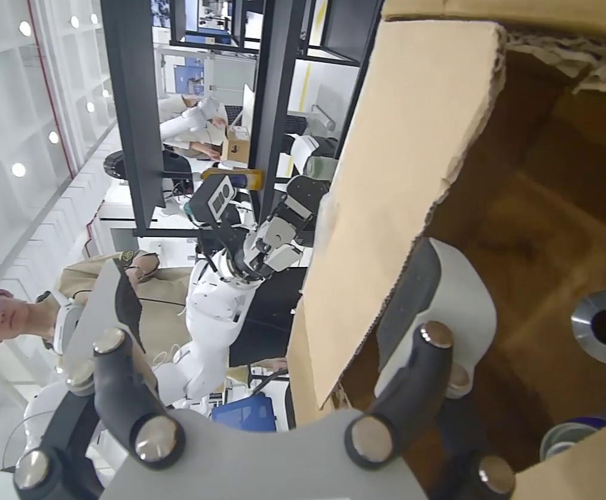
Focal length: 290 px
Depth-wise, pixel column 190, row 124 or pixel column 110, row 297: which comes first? Pixel column 110, row 297.
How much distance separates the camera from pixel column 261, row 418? 52.1 inches.
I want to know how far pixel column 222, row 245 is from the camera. 16.2 inches.
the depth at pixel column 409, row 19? 5.1 inches.
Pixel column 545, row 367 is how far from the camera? 9.0 inches.
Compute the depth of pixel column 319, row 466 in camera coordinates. 2.3 inches.
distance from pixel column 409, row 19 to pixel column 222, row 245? 13.7 inches.
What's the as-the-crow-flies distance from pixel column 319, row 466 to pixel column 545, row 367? 9.9 inches.
